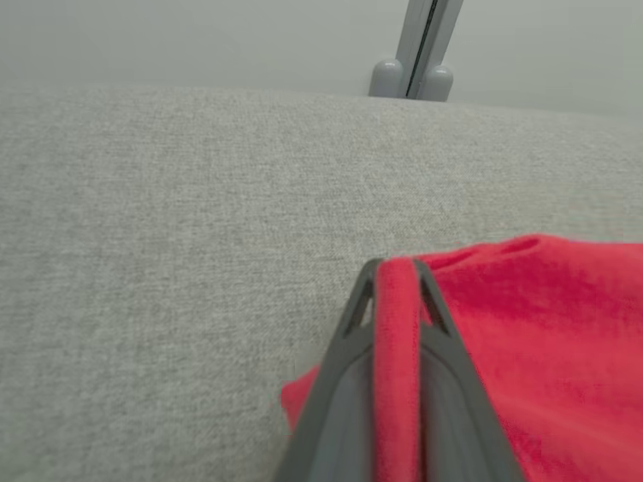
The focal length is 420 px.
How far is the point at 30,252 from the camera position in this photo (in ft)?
0.448

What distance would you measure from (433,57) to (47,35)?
44.2cm

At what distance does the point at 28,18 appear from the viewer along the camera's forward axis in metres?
0.477

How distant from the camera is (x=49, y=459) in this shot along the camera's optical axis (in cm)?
9.8

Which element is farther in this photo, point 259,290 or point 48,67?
point 48,67

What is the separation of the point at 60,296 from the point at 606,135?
298mm

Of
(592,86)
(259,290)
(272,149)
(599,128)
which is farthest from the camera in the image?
(592,86)

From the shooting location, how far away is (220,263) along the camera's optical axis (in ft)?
0.456

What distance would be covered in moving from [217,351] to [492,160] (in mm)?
161

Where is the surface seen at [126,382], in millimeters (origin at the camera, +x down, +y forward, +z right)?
(34, 111, -46)

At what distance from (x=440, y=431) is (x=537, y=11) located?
1.990 feet

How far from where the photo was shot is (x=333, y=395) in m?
0.069

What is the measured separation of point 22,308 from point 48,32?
19.01 inches

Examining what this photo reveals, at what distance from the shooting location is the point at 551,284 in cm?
12.3

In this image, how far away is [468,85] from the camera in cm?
57.3

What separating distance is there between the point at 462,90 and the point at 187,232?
54.2 centimetres

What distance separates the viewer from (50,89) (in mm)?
207

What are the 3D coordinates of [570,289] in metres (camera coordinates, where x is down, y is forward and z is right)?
(0.016, 0.122, 0.081)

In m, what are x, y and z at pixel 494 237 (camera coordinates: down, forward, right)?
(-0.002, 0.159, 0.070)

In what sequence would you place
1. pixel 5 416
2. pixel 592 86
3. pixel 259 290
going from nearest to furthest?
pixel 5 416 → pixel 259 290 → pixel 592 86

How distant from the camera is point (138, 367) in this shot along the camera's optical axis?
0.114 meters

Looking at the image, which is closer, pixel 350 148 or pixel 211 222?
pixel 211 222
